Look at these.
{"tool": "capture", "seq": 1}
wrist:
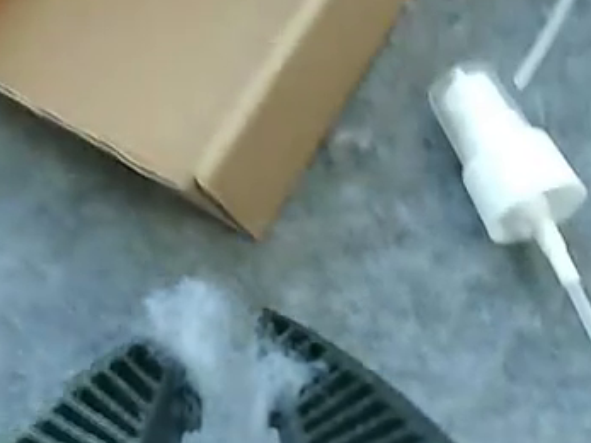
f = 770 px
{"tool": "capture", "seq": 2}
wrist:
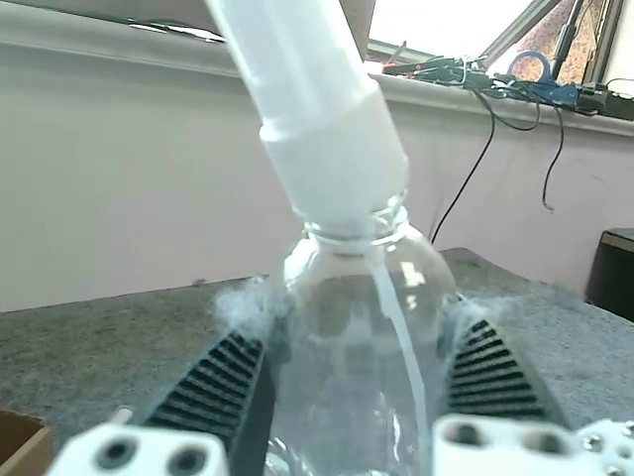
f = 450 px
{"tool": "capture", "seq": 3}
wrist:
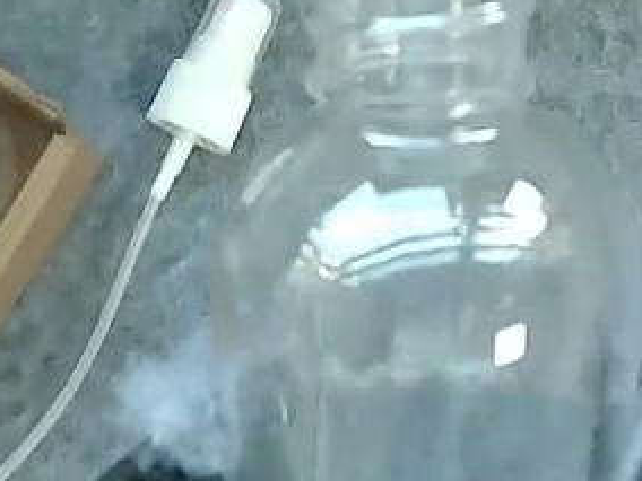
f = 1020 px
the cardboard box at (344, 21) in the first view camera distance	19.3 cm
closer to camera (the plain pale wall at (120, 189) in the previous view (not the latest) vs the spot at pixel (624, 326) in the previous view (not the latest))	The plain pale wall at (120, 189) in the previous view (not the latest)
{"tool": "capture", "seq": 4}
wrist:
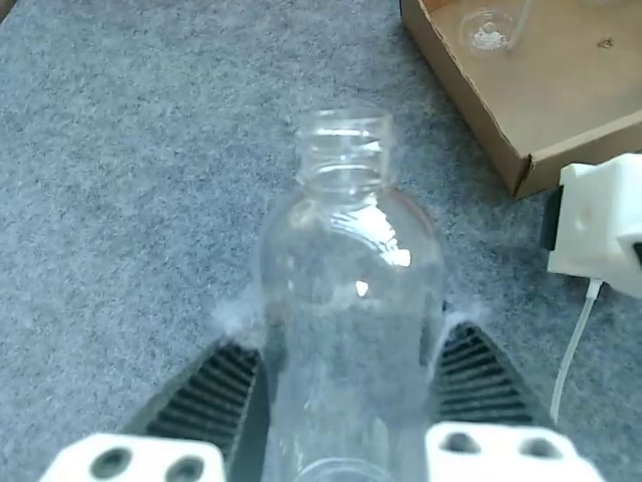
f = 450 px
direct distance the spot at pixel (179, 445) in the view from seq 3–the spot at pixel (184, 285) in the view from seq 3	15.9 cm
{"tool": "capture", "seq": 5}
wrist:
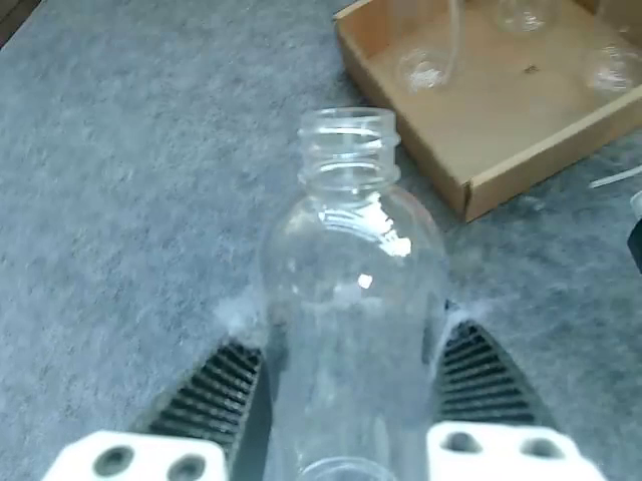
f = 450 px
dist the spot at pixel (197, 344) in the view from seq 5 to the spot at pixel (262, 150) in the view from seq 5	12.2 cm
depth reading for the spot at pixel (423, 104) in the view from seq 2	58.7 cm
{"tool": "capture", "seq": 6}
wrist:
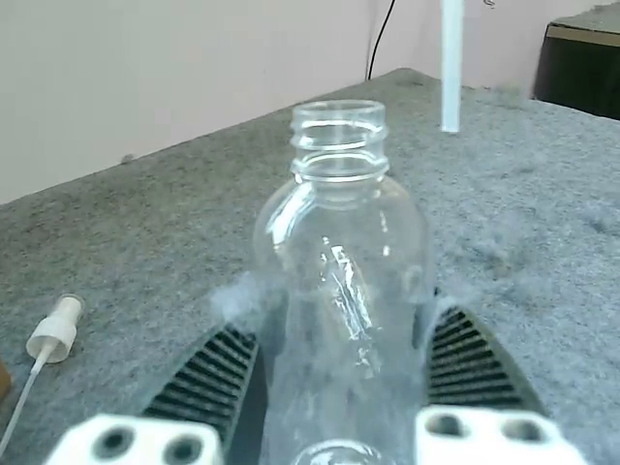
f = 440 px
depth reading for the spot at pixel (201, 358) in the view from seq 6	10.2 cm
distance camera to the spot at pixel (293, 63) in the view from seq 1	18.1 cm
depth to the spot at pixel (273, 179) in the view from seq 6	43.6 cm
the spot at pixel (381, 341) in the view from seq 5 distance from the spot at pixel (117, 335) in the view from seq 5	21.4 cm
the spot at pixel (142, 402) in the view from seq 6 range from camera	8.6 cm
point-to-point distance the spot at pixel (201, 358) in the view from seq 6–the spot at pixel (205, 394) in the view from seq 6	1.0 cm
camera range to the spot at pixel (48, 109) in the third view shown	23.0 cm
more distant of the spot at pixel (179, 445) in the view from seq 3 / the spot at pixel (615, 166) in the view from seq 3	The spot at pixel (615, 166) in the view from seq 3
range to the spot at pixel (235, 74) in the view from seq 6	50.4 cm
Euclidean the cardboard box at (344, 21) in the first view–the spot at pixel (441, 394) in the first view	9.3 cm
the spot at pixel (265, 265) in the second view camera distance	55.3 cm
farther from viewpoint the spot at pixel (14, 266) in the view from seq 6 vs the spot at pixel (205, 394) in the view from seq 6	The spot at pixel (14, 266) in the view from seq 6
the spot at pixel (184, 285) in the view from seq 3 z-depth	27.3 cm
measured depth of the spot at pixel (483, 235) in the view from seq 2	76.2 cm
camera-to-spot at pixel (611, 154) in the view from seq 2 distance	86.5 cm
